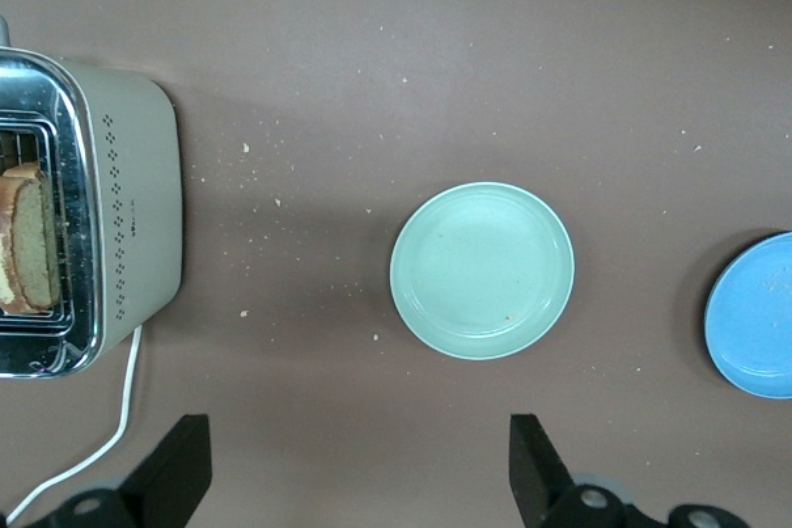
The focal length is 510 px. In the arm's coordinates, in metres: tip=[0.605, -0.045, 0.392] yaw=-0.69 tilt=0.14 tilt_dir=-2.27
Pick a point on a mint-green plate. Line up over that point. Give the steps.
Mint-green plate: at (482, 262)
Going straight down, the gripper lands at: (384, 206)
Gap right in the picture ≈ 0.106 m
Gap up in the picture ≈ -0.064 m
Picture right, in the arm's axes = (cos(yaw), sin(yaw)) = (cos(-0.69), sin(-0.69)) = (0.771, -0.637)
Picture up, in the arm's axes = (-sin(yaw), cos(yaw)) = (0.637, 0.771)
Move = gap right * picture right + gap up * picture up = 0.106 * (0.771, -0.637) + (-0.064) * (0.637, 0.771) = (0.041, -0.117) m
Target = tip + move = (0.605, -0.045) + (0.041, -0.117) = (0.646, -0.162) m
Distance to move = sqrt(0.041^2 + (-0.117)^2) = 0.124 m
Already lined up (within 0.02 m)? 0.124 >= 0.02, so no
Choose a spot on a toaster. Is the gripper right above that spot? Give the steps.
Toaster: at (97, 129)
Going straight down, the gripper lands at: (384, 206)
Gap right in the picture ≈ -0.209 m
Gap up in the picture ≈ 0.092 m
Picture right, in the arm's axes = (cos(yaw), sin(yaw)) = (cos(-0.69), sin(-0.69)) = (0.771, -0.637)
Picture up, in the arm's axes = (-sin(yaw), cos(yaw)) = (0.637, 0.771)
Move = gap right * picture right + gap up * picture up = -0.209 * (0.771, -0.637) + 0.092 * (0.637, 0.771) = (-0.103, 0.204) m
Target = tip + move = (0.605, -0.045) + (-0.103, 0.204) = (0.502, 0.159) m
Distance to move = sqrt((-0.103)^2 + 0.204^2) = 0.229 m
Lined up (within 0.02 m)? 0.229 >= 0.02, so no
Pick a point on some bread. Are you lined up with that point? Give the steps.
Bread: at (16, 220)
Going straight down, the gripper lands at: (384, 206)
Gap right in the picture ≈ -0.241 m
Gap up in the picture ≈ 0.034 m (measured in the arm's xy plane; from this camera angle, the point appears below the landing spot)
Picture right, in the arm's axes = (cos(yaw), sin(yaw)) = (cos(-0.69), sin(-0.69)) = (0.771, -0.637)
Picture up, in the arm's axes = (-sin(yaw), cos(yaw)) = (0.637, 0.771)
Move = gap right * picture right + gap up * picture up = -0.241 * (0.771, -0.637) + 0.034 * (0.637, 0.771) = (-0.164, 0.180) m
Target = tip + move = (0.605, -0.045) + (-0.164, 0.180) = (0.441, 0.135) m
Distance to move = sqrt((-0.164)^2 + 0.180^2) = 0.244 m
Lined up (within 0.02 m)? 0.244 >= 0.02, so no
